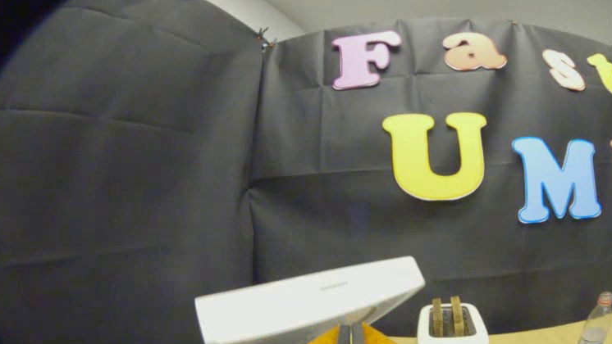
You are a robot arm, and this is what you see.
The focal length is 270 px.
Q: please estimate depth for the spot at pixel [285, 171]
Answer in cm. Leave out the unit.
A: 100.6
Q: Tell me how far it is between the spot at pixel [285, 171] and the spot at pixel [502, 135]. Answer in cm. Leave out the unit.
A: 80.4
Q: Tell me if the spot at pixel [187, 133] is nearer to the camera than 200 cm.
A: yes
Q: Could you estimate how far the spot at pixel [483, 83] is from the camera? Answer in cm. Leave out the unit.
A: 75.4
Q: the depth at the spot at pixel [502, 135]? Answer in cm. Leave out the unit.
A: 68.7
